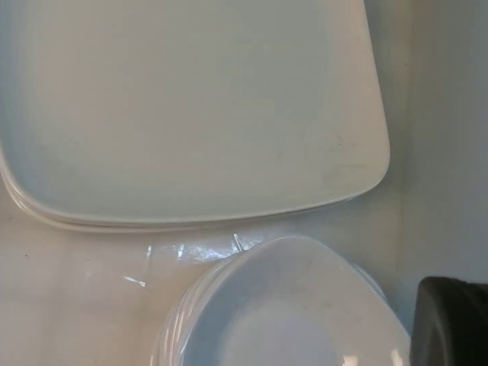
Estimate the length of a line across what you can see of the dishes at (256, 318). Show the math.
True size ≈ 12.7 cm
Endpoints: (167, 318), (398, 318)
Size in the image = 398 − 167 = 231 px
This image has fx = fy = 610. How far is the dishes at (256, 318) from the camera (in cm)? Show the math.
Distance = focal length × true size / size in the image = 610 × 12.7 / 231 = 33.5 cm
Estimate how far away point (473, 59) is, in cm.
41.5
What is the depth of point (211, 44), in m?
0.384
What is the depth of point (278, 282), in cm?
33.7
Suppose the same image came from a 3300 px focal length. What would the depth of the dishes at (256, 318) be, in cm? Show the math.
Distance = focal length × true size / size in the image = 3300 × 12.7 / 231 = 181.4 cm
